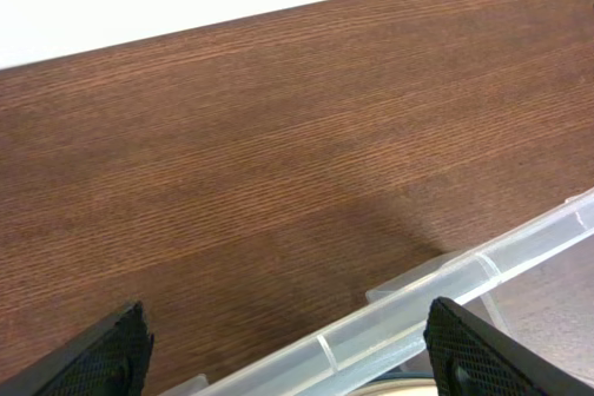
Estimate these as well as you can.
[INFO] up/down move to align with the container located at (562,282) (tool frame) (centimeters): down: 9.4
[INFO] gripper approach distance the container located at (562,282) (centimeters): 12.4
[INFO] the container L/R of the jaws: right
